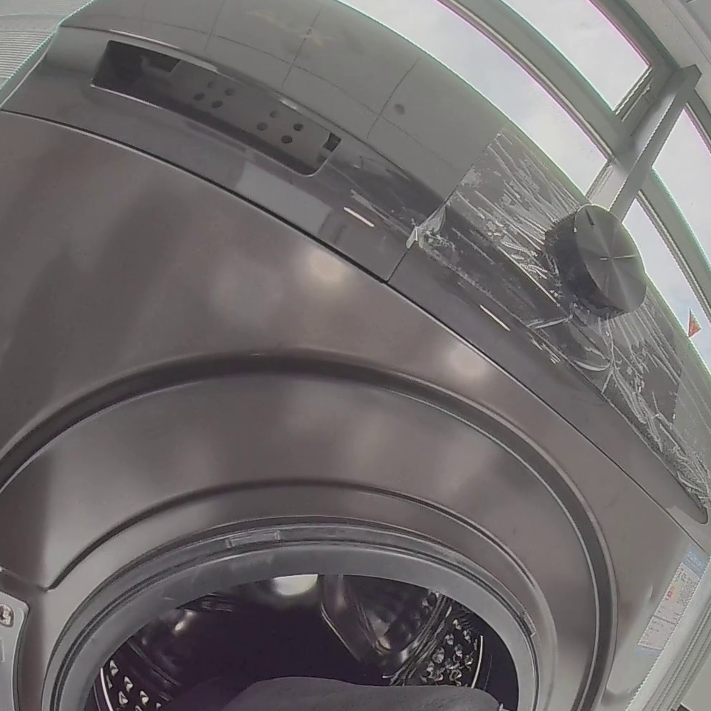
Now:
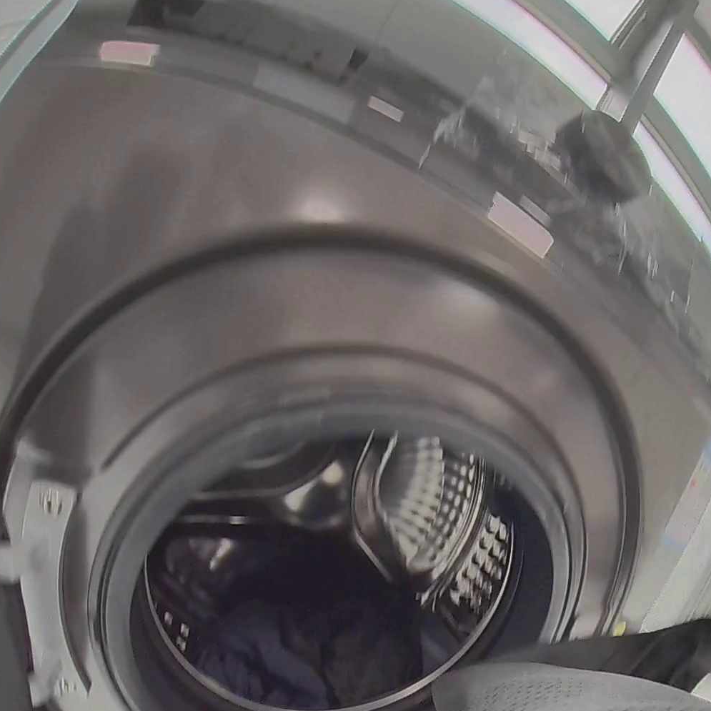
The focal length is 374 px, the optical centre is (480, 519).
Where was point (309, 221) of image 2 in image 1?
[274, 344]
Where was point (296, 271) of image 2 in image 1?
[256, 398]
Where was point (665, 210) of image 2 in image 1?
[655, 314]
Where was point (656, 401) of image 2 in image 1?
[634, 520]
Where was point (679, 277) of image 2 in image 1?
[665, 391]
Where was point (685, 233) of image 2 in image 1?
[674, 344]
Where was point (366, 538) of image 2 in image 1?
[335, 620]
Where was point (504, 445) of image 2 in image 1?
[467, 577]
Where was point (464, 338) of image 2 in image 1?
[434, 469]
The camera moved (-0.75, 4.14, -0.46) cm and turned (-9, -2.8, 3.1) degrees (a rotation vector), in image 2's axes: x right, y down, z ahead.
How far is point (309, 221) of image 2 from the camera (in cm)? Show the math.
Same point in image 1: (274, 344)
Lens distortion: too large to triangulate
Depth: about 11.9 cm
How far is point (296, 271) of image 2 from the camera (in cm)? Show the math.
Same point in image 1: (256, 398)
Lens distortion: too large to triangulate
Depth: about 12.9 cm
